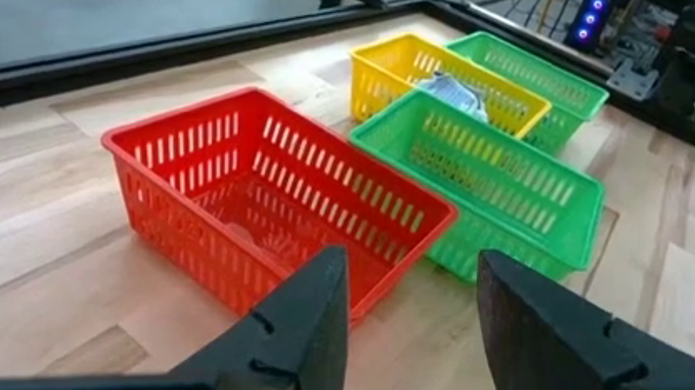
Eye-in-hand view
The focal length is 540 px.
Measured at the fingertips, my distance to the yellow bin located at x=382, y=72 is 35.4 cm.
